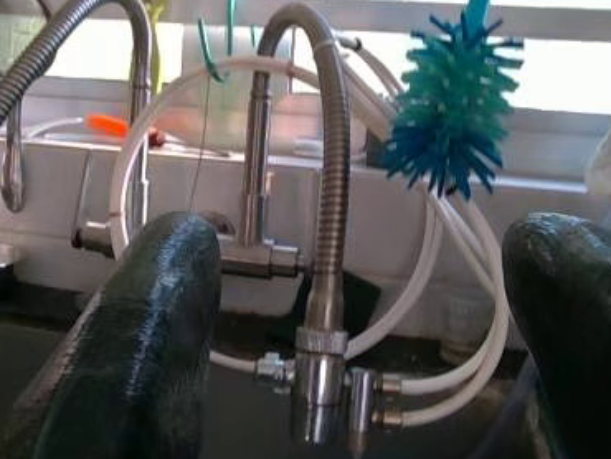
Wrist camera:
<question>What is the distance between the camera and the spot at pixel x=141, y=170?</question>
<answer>49.2 centimetres</answer>
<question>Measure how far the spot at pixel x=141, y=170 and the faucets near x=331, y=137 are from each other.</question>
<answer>21.6 centimetres</answer>
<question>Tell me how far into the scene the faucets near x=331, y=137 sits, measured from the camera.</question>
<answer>32.6 centimetres</answer>
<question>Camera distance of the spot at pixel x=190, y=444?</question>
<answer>7.7 centimetres</answer>
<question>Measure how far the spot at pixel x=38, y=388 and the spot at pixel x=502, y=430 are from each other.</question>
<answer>42.0 centimetres</answer>
